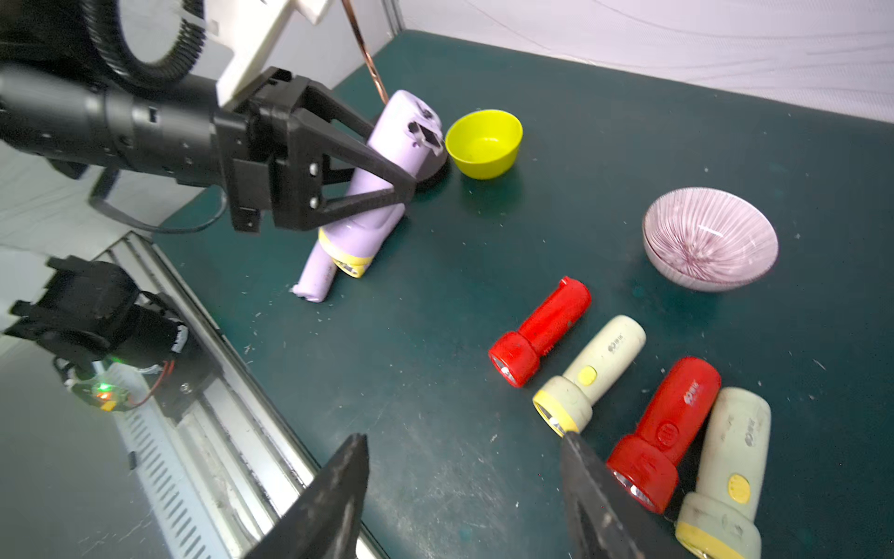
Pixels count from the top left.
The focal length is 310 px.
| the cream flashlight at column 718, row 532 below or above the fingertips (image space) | below |
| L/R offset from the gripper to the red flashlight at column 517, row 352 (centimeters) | right 5.5 |
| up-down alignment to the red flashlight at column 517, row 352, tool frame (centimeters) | down 11.2 |
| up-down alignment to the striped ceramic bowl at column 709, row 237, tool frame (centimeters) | down 3.6 |
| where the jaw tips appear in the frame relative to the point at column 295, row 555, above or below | above |
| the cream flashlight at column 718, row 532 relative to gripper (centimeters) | right 17.6, down 15.5, forward 5.5 |
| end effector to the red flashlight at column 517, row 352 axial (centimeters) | 17.8 |
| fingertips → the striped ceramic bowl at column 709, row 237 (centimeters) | 38.9 |
